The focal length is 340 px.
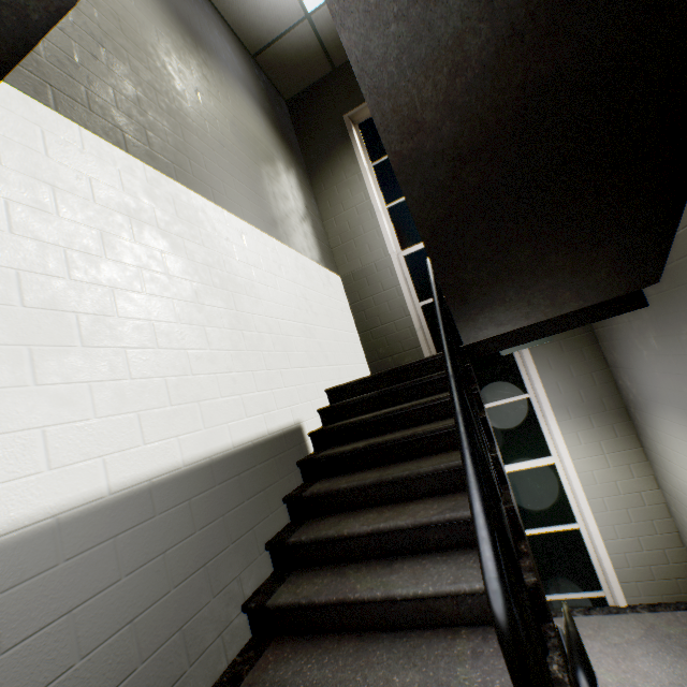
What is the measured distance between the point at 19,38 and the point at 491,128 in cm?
204

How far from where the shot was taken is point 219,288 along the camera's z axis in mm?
2629

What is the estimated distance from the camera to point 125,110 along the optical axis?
2330 millimetres

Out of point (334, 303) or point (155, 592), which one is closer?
point (155, 592)

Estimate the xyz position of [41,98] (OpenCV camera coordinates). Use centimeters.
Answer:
(-157, -128, 179)

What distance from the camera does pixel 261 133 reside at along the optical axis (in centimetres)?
454

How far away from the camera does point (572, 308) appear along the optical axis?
9.29ft

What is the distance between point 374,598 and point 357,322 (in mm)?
4208

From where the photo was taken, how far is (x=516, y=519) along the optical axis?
170 centimetres

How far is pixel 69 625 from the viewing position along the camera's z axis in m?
1.21

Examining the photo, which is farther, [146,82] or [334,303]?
[334,303]

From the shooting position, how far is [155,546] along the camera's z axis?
1.57 m

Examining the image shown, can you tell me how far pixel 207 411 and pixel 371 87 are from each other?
1.91m

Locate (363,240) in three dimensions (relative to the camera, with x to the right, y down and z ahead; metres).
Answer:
(0.32, -1.65, 5.54)

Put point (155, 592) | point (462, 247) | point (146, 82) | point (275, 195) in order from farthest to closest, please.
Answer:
point (275, 195) > point (146, 82) > point (462, 247) > point (155, 592)

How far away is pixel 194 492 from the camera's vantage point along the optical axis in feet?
6.06

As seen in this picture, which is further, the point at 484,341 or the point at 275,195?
the point at 275,195

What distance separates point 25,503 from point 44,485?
0.08 m

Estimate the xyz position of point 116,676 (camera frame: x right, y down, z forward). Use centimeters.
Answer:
(-85, 125, 128)

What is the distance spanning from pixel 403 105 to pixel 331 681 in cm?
250

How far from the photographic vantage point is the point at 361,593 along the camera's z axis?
1649 millimetres

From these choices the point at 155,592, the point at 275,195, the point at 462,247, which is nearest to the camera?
the point at 155,592

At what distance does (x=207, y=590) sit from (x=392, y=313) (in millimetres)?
4235
